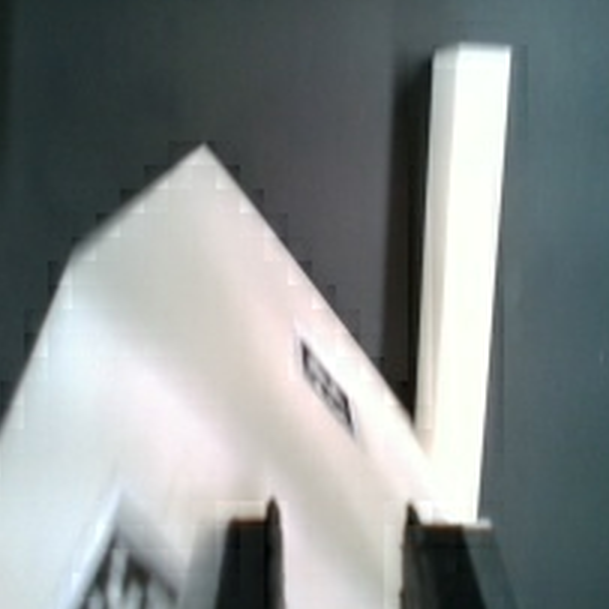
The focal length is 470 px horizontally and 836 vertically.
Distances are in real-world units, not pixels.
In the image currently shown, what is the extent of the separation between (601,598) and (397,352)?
14.1 cm

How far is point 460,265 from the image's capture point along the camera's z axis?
19.1cm

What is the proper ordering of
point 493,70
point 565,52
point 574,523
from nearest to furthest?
point 493,70 < point 565,52 < point 574,523

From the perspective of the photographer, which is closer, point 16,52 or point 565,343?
point 16,52

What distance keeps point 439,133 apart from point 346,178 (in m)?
0.04

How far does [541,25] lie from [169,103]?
165 millimetres

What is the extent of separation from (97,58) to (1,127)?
44 millimetres

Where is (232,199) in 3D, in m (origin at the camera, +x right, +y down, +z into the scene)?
(-0.031, -0.026, 0.207)

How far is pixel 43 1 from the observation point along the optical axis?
198mm

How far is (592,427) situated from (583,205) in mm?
65

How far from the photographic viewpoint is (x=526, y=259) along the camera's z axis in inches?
8.81

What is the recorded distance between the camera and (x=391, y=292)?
0.22m

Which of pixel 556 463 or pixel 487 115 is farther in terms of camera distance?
pixel 556 463

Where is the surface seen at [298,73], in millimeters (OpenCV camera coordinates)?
(-3, -57, 207)

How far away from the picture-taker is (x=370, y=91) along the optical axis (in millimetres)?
209

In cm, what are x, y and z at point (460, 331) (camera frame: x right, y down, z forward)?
(6.5, 0.6, 19.5)

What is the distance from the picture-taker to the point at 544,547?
24.5 cm

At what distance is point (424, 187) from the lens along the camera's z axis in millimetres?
216

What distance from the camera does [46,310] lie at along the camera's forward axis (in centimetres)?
21.5

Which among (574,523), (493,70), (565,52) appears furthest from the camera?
(574,523)

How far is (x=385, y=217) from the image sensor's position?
0.712ft

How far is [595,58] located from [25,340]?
0.876 feet
